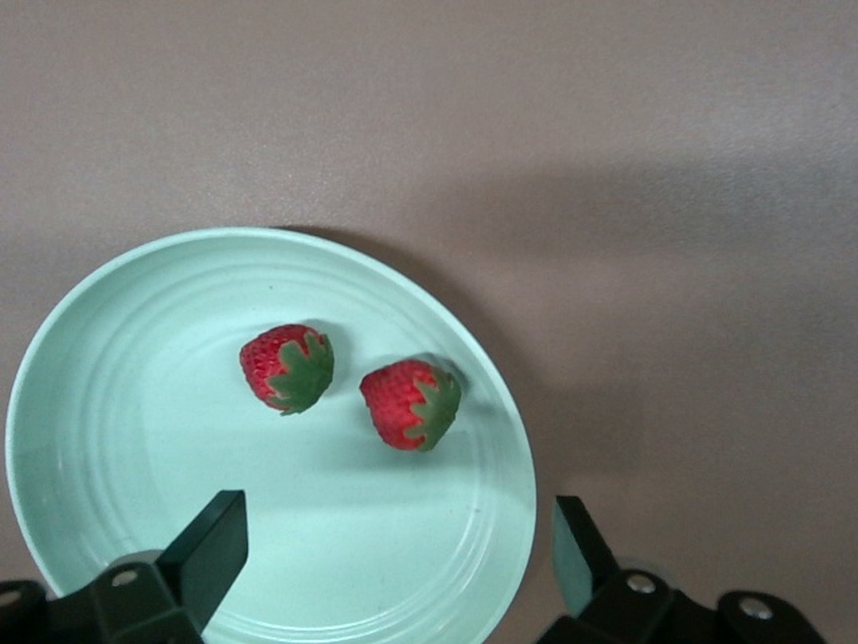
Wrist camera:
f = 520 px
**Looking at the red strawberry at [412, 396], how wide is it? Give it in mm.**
32 mm

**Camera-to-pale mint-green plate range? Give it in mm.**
215 mm

